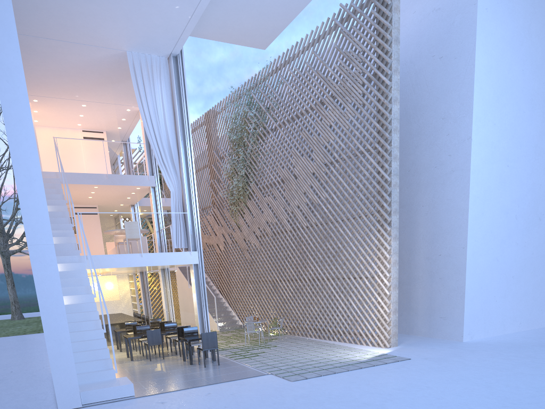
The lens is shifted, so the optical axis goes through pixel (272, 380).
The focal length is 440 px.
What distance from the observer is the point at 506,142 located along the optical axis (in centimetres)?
554

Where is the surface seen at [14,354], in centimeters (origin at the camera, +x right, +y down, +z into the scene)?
(-431, -44, 730)

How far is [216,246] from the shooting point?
907cm

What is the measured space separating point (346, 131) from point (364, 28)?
1.05m

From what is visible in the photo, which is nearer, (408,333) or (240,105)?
(408,333)

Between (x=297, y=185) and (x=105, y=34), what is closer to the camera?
(x=105, y=34)

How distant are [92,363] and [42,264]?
112 centimetres

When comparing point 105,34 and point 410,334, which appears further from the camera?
point 410,334

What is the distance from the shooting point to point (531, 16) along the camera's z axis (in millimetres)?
5342

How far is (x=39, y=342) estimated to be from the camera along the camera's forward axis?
8.62 metres

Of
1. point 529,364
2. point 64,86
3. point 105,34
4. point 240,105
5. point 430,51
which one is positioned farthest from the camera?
point 240,105

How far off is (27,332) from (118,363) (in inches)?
250

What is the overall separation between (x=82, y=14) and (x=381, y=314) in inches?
182

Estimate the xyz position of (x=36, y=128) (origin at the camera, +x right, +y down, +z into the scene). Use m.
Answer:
(-4.04, -4.33, 7.52)

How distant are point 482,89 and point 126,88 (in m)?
4.76

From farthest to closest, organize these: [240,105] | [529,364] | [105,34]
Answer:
[240,105] → [105,34] → [529,364]

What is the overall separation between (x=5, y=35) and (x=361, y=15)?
4.04 meters

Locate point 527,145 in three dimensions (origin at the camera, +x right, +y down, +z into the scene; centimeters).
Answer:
(333, -307, 573)

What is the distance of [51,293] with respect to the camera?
11.8 ft

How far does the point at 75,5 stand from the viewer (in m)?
4.34

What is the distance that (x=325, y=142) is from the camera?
5.95 metres

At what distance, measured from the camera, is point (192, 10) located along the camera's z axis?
4548 millimetres

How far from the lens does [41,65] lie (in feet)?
17.9
